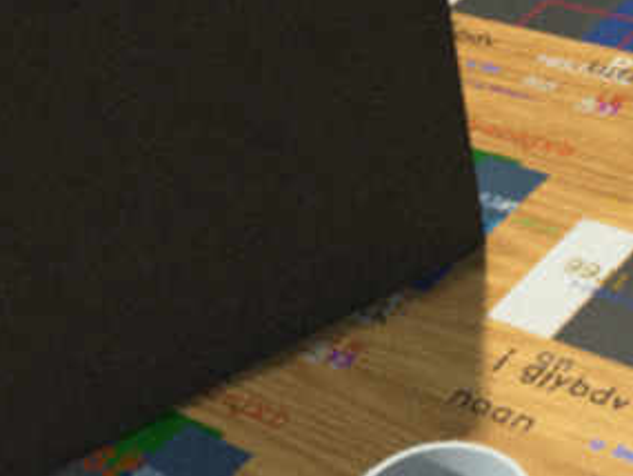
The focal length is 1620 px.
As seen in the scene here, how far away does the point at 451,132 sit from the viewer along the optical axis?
93.7 cm

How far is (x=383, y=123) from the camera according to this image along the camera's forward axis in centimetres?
90.9

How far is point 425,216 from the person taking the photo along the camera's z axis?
95.6 cm

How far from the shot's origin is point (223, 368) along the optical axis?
931mm

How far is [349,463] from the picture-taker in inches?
33.93

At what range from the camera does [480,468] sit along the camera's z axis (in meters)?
0.704
